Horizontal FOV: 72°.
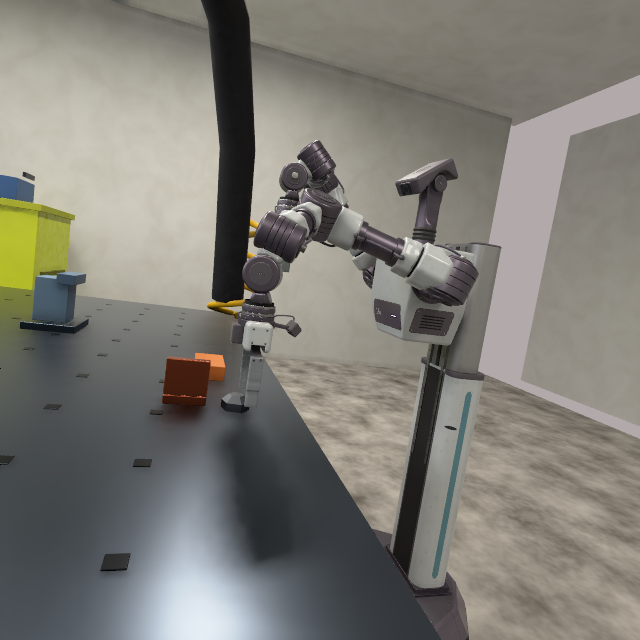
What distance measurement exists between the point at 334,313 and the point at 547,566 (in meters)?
4.003

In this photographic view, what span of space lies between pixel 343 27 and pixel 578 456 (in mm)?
4523

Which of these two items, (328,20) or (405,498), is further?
(328,20)

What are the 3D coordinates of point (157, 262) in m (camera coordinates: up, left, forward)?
(0.661, 1.868, 5.031)

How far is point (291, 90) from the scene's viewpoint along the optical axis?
16.902 ft

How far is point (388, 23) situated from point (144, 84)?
263.2cm

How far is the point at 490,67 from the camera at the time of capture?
4737 mm

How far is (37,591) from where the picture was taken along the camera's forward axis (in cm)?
35.1

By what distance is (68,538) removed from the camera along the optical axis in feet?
1.369

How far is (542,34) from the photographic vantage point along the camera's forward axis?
4.026m

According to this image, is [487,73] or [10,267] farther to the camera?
[487,73]

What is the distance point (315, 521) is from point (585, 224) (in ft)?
21.520

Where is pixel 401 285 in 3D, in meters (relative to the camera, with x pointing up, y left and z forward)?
(0.091, -0.215, 1.157)

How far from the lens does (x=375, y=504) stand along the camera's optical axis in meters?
2.267

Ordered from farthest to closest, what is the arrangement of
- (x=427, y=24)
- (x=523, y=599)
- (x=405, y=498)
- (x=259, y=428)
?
1. (x=427, y=24)
2. (x=523, y=599)
3. (x=405, y=498)
4. (x=259, y=428)

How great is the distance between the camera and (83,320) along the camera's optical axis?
1405 mm

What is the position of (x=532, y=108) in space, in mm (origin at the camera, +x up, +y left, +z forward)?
(2691, -2704, 5569)

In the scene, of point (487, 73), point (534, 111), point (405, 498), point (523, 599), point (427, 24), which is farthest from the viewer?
point (534, 111)

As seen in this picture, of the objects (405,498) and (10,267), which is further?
(10,267)

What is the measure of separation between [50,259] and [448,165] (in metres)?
2.782

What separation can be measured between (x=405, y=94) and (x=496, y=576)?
212.37 inches

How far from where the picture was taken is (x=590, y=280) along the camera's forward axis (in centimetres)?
565.0

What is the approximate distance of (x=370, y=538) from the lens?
0.492 meters
